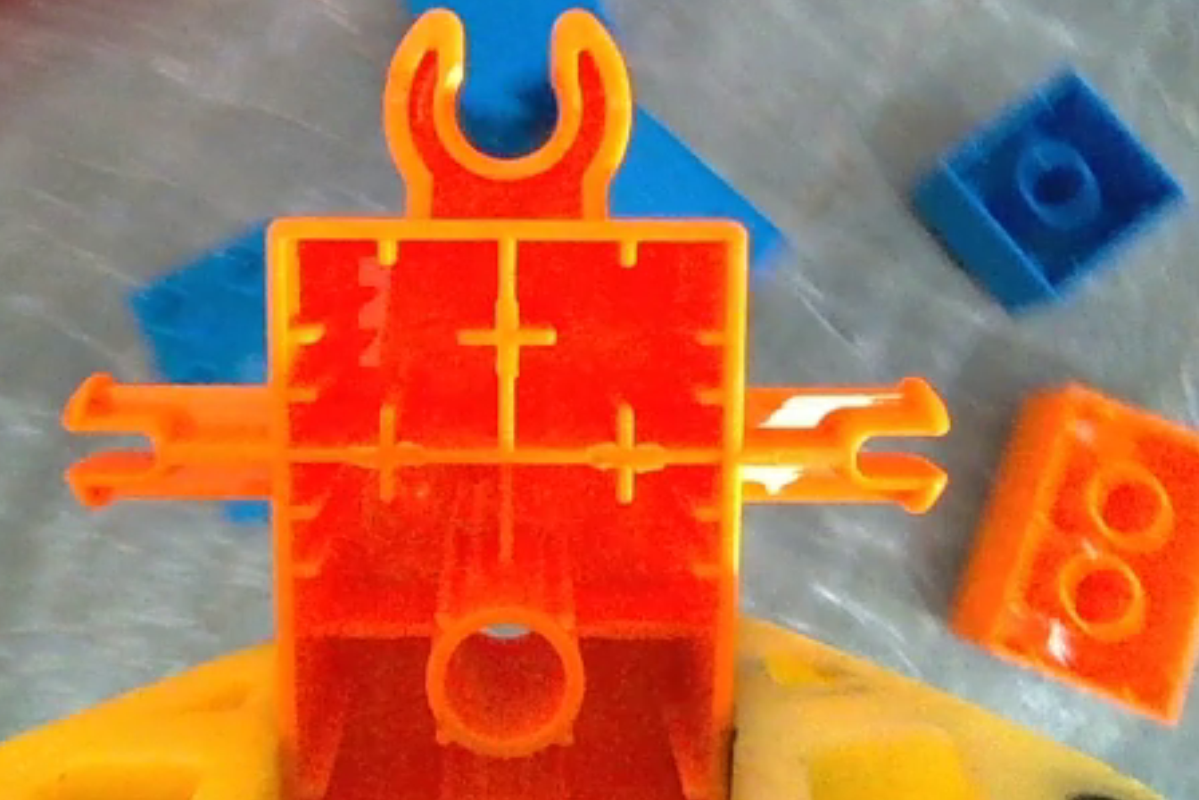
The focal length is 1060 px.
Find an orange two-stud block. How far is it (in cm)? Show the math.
Position in the image: (1101, 547)
Opposite edges: (1057, 675), (1156, 415)
Size in pixels = √((1156 - 1057)² + (675 - 415)²) = 278 px
Actual size ≈ 4.8 cm
Distance from the camera = focal length × actual size / size in pixels = 1060 × 4.8 / 278 = 18.3 cm
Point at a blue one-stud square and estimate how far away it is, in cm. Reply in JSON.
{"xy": [1047, 183], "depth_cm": 19.5}
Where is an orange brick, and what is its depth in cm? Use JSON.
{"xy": [504, 480], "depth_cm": 7.0}
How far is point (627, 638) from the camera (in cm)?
7.5
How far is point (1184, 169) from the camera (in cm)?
21.1
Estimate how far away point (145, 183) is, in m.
0.220
